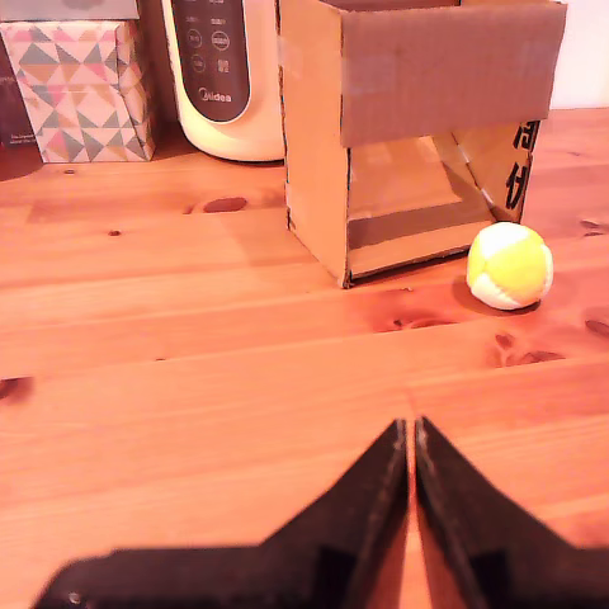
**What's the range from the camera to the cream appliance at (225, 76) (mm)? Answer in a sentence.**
Relative to the camera, the cream appliance at (225, 76) sits at a depth of 501 mm.

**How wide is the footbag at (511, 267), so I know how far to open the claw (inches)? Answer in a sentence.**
Width-wise, the footbag at (511, 267) comes in at 2.2 in.

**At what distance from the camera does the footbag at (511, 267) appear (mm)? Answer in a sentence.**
Relative to the camera, the footbag at (511, 267) sits at a depth of 366 mm.

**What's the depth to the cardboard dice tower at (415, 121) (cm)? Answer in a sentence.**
The range from the camera to the cardboard dice tower at (415, 121) is 36.2 cm.

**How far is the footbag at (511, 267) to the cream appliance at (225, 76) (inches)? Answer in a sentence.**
Taking depth into account, the footbag at (511, 267) and the cream appliance at (225, 76) are 12.3 in apart.

